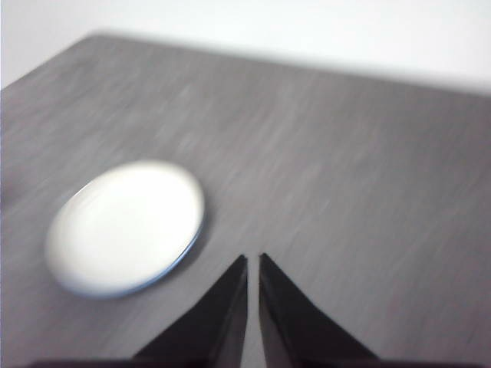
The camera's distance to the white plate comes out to 0.513 m.
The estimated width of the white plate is 0.249 m.
